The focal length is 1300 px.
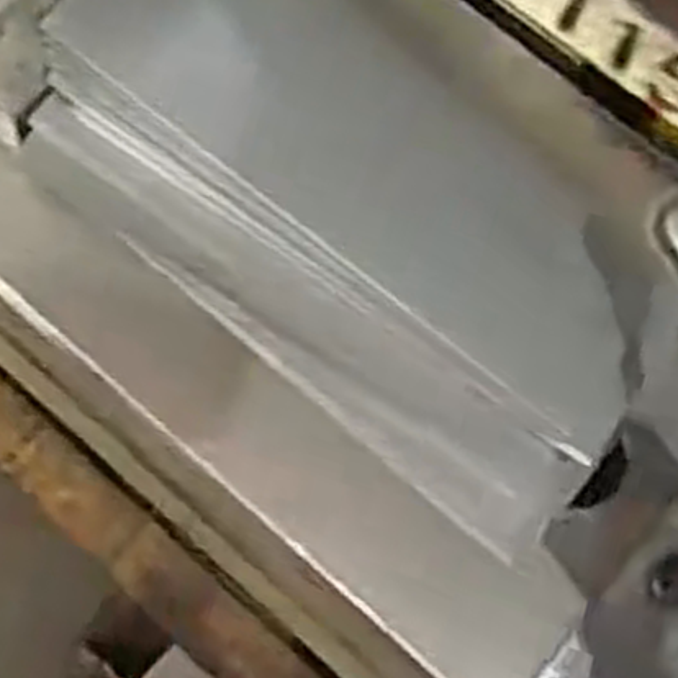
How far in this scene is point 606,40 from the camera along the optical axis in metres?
0.508

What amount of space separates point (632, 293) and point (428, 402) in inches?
3.74

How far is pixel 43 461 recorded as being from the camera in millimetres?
1291

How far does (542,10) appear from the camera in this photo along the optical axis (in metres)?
0.524

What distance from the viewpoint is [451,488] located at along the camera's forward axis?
0.557 meters

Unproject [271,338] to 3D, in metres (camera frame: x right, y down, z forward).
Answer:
(-0.030, -0.001, 0.561)

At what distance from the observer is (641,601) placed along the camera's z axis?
1.802ft

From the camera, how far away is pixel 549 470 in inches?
21.37

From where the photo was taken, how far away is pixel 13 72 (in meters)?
0.528

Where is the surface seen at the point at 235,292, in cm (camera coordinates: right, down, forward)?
(-4.5, -2.0, 55.2)

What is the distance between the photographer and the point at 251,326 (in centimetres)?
55.8

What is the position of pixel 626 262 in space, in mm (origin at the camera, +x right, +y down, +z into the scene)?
(112, -31, 519)

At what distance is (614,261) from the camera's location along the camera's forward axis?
522mm
